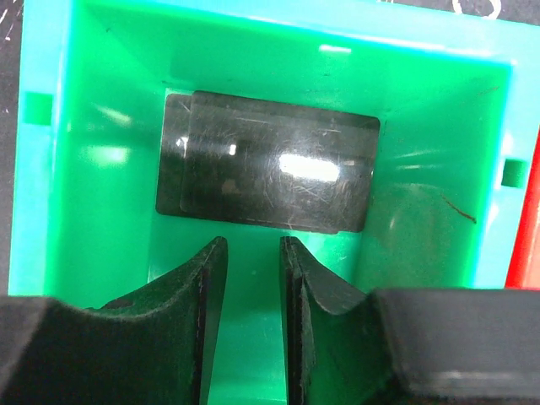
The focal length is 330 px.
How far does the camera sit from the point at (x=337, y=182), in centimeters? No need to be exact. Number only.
15

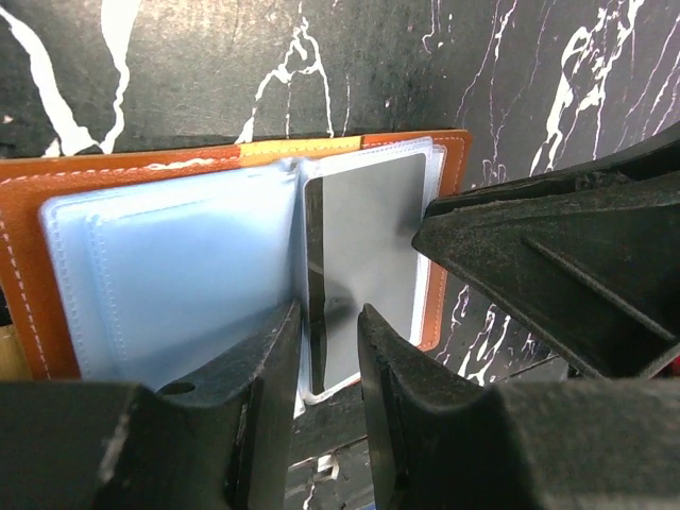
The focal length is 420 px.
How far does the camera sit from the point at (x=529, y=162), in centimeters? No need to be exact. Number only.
21

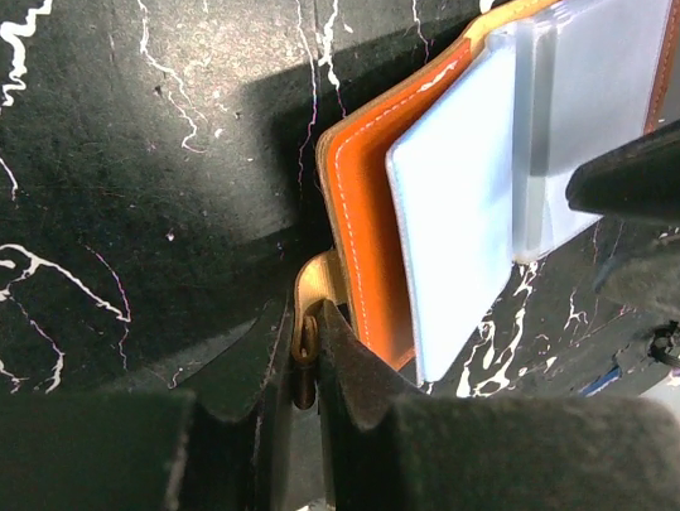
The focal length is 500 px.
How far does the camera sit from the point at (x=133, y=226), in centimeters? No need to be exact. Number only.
12

